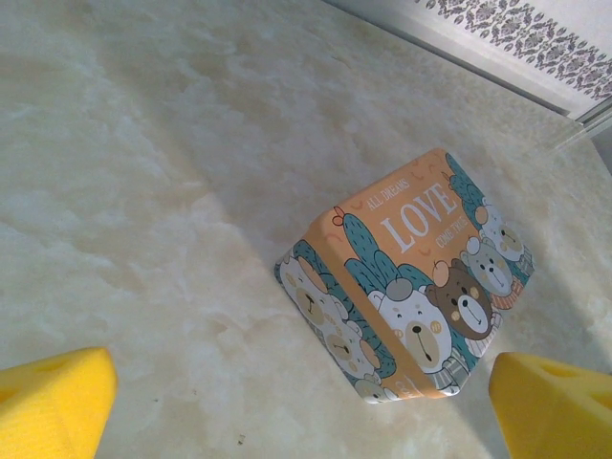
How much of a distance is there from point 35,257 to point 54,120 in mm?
101

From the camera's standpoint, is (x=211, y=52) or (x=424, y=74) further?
(x=424, y=74)

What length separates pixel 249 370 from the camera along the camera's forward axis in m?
0.237

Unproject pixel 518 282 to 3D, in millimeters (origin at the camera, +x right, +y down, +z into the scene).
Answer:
(166, 38, 283)

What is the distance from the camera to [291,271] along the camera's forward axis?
0.258 meters

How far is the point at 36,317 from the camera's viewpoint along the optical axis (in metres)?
0.199

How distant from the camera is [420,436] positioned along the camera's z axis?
0.882ft

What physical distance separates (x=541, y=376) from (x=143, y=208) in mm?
240

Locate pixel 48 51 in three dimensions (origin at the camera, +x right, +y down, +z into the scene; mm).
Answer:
(-187, -135, 276)

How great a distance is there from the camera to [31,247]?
21.3 cm

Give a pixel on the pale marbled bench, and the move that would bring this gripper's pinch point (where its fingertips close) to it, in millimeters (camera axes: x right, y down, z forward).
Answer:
(143, 143), offset (-116, -100, 184)

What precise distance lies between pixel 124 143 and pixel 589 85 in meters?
0.853

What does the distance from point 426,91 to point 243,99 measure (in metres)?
0.294

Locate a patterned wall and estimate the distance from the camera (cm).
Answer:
[516, 29], 60.8 cm

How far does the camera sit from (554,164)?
60.0 cm

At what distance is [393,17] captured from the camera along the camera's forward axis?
56.9 centimetres

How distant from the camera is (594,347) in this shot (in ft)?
1.370

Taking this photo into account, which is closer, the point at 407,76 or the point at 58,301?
the point at 58,301
